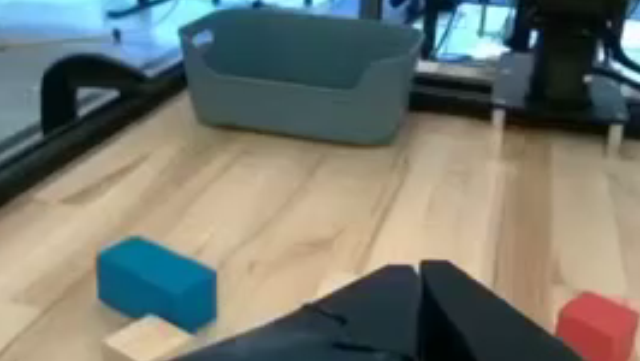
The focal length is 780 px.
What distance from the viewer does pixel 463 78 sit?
79.7 centimetres

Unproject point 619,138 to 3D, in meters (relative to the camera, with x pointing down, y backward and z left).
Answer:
(-0.038, -0.693, -0.270)

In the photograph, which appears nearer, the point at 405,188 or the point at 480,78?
the point at 405,188

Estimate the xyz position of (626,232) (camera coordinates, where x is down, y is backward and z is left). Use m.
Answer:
(0.036, -0.539, -0.214)

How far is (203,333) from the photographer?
1.333 feet

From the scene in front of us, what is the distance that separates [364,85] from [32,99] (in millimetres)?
2895

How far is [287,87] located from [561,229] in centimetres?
24.6

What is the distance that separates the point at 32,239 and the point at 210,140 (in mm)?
202

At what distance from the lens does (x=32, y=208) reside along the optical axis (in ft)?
1.723

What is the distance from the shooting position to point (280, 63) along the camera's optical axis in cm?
76.8

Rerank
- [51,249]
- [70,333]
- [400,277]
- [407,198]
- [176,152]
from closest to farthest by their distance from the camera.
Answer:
[400,277], [70,333], [51,249], [407,198], [176,152]

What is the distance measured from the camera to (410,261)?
0.484 meters

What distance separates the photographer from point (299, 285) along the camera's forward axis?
453mm

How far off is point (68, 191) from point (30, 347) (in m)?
0.185

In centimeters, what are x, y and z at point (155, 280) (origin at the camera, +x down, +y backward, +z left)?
(5.0, -39.5, 8.2)

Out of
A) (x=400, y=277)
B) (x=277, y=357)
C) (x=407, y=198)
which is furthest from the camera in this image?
(x=407, y=198)

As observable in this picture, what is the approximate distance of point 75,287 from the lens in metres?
0.439

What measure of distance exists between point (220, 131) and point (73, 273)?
254 millimetres

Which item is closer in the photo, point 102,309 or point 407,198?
point 102,309

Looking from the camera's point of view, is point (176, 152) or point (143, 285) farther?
point (176, 152)

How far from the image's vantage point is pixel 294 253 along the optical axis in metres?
0.487

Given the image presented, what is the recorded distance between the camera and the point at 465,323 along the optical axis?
0.083 m

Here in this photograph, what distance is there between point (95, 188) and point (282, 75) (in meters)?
0.269
